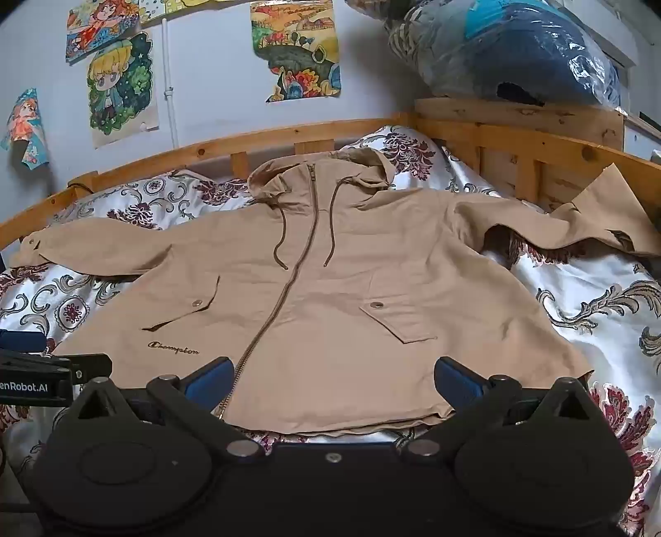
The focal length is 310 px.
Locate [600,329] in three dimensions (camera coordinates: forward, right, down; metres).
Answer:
(0.203, 0.240, 0.037)

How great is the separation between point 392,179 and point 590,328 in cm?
43.7

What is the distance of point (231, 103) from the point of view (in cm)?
63.1

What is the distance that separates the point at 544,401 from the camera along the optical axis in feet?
0.23

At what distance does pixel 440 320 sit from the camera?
0.28 meters

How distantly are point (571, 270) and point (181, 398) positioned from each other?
1.092 feet

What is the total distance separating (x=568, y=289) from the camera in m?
0.24

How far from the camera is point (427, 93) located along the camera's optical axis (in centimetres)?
57.4

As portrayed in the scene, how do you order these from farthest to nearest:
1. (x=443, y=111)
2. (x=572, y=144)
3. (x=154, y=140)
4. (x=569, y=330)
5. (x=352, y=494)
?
(x=154, y=140) > (x=443, y=111) > (x=572, y=144) > (x=569, y=330) > (x=352, y=494)

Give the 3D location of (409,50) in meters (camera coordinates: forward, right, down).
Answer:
(0.402, 0.124, -0.407)

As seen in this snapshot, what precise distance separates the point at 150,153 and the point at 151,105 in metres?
0.14

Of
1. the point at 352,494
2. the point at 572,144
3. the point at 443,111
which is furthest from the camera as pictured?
the point at 443,111

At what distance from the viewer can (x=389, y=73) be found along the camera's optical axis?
55.7 centimetres

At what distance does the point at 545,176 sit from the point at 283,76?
0.61 m

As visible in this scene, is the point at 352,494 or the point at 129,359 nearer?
the point at 352,494

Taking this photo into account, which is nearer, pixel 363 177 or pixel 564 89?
pixel 564 89

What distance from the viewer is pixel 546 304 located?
245 mm

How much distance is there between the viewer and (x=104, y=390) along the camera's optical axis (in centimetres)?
6.9

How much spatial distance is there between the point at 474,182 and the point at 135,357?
0.56 metres

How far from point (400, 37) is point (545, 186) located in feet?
1.15

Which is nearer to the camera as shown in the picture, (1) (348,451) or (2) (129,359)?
(1) (348,451)

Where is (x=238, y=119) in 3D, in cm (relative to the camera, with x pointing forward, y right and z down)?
(65.4, -24.6, -41.7)

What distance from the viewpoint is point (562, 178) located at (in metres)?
0.34
